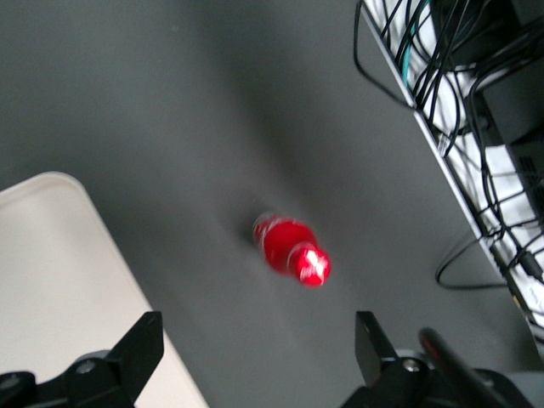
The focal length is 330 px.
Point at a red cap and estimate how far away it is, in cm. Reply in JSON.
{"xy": [308, 263], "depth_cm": 22.2}
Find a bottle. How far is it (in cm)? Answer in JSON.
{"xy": [287, 244], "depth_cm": 25.8}
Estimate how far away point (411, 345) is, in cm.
44.1
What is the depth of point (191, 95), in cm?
37.0
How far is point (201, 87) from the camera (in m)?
0.372
